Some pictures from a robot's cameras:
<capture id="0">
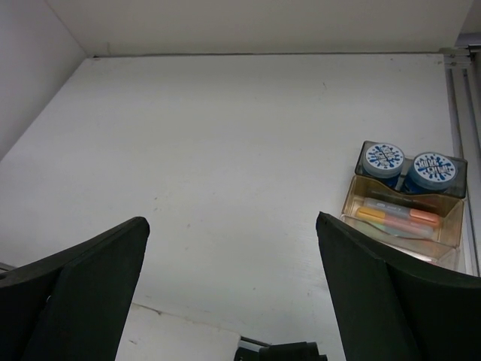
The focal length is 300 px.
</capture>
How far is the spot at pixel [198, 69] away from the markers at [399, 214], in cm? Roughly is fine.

65 cm.

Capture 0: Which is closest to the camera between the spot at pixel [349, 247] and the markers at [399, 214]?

The spot at pixel [349, 247].

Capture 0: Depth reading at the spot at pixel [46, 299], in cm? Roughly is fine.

7 cm.

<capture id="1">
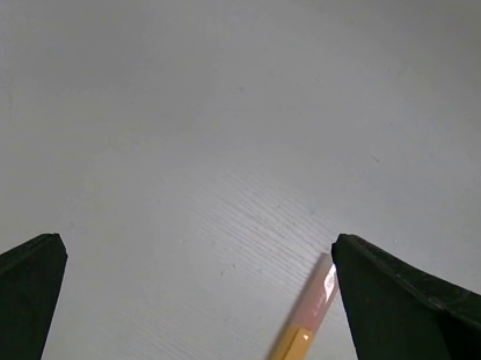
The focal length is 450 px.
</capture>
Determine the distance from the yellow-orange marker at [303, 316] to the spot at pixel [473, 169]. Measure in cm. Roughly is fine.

25 cm.

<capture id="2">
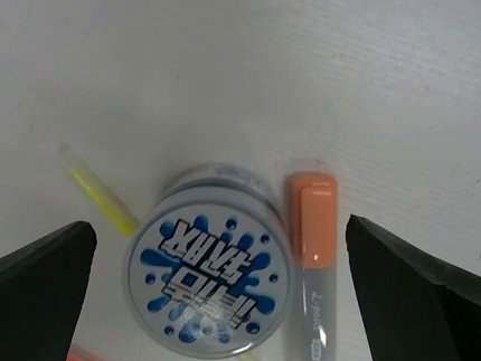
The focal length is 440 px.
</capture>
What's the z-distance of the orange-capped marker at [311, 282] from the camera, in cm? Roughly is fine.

22 cm.

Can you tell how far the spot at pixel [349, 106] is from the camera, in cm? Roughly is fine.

22 cm.

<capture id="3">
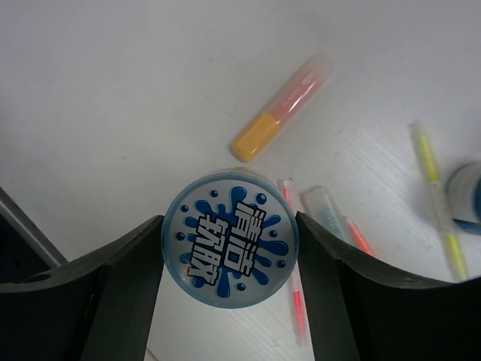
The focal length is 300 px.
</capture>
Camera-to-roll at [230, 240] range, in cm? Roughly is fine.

13 cm.

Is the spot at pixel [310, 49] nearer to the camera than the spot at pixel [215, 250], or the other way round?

The spot at pixel [215, 250].

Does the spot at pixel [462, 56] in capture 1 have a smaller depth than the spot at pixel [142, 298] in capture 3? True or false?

False.

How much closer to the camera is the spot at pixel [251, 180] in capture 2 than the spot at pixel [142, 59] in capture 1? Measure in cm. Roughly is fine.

19 cm.

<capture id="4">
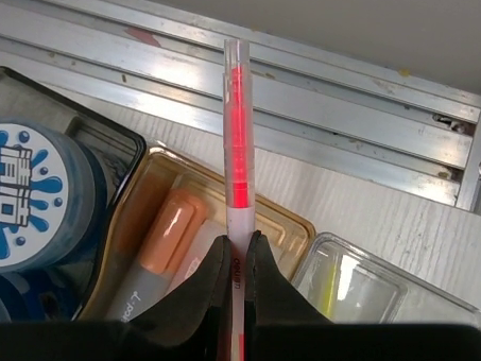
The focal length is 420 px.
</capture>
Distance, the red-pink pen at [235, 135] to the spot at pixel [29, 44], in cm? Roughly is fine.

21 cm.

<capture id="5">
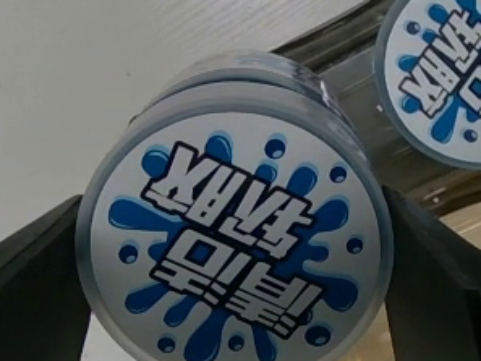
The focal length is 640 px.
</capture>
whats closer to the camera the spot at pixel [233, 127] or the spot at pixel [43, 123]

The spot at pixel [233, 127].

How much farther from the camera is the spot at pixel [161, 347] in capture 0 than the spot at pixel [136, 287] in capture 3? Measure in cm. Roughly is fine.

37 cm.

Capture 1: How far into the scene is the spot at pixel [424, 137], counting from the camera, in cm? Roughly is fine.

48 cm.

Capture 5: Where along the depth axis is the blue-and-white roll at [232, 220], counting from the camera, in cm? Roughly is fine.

13 cm.

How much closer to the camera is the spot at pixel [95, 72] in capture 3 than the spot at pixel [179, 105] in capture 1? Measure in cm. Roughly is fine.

11 cm.

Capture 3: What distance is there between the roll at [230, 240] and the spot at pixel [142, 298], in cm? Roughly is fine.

4 cm.

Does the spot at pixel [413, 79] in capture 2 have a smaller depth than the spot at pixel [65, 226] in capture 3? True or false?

True.

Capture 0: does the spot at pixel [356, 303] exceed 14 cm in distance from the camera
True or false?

False.

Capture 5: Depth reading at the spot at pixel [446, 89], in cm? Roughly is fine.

19 cm.

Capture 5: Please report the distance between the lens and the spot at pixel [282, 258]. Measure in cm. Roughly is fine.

13 cm.

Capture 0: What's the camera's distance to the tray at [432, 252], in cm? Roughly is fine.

46 cm.

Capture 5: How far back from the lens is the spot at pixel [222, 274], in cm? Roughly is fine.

13 cm.

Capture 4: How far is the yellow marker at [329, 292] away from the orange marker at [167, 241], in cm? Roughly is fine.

10 cm.

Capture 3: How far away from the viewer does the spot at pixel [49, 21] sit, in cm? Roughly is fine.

30 cm.

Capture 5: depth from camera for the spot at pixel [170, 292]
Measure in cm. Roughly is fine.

13 cm.

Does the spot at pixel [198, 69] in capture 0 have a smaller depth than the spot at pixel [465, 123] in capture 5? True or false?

False.

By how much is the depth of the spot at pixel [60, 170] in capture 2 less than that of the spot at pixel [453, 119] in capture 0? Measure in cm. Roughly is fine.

39 cm.

